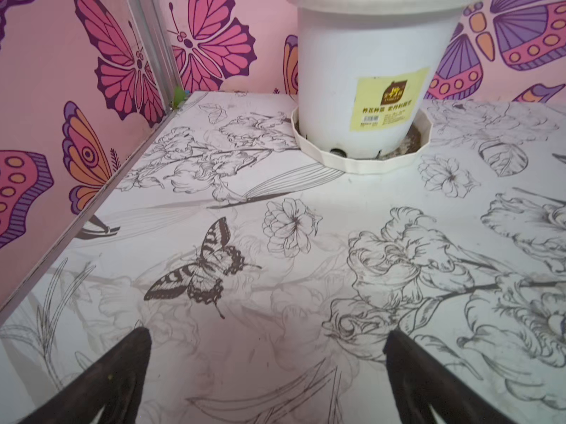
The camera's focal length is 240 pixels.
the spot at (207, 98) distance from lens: 389 mm
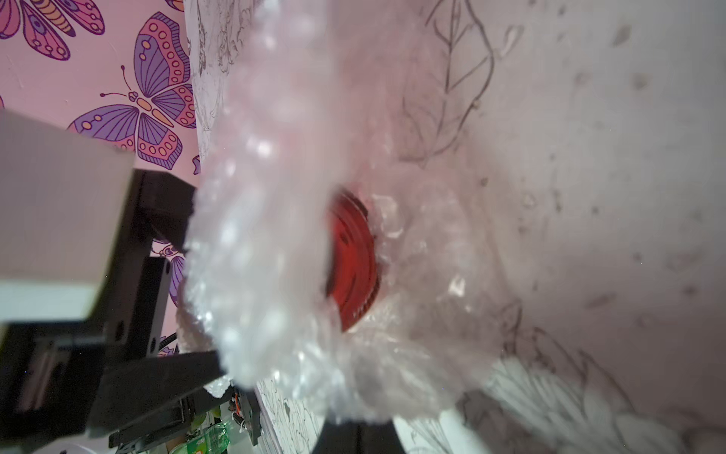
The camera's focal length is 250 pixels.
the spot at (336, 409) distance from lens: 69 mm
